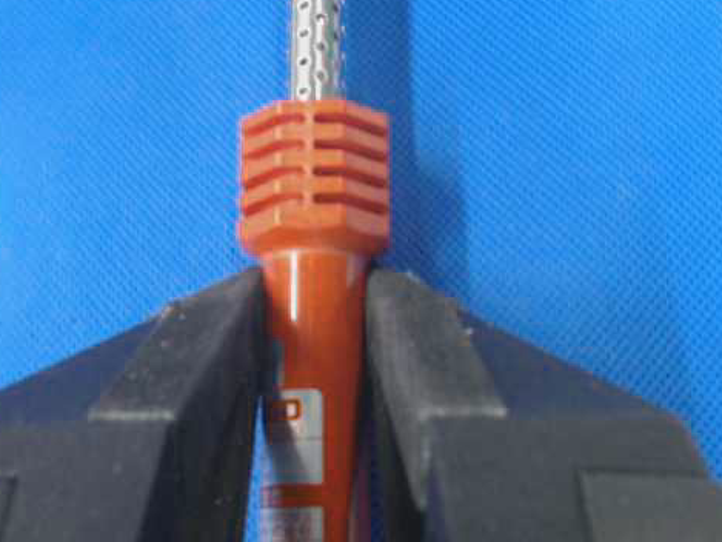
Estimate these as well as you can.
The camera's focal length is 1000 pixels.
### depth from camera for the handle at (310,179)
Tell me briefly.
Approximately 14.3 cm.

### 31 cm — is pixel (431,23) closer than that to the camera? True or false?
True

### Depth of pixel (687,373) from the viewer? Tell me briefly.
About 13.6 cm.

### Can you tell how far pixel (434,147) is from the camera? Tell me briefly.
15.1 cm from the camera.

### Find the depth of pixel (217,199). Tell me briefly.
Close to 15.5 cm.

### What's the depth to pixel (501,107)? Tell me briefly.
I'd say 15.0 cm.

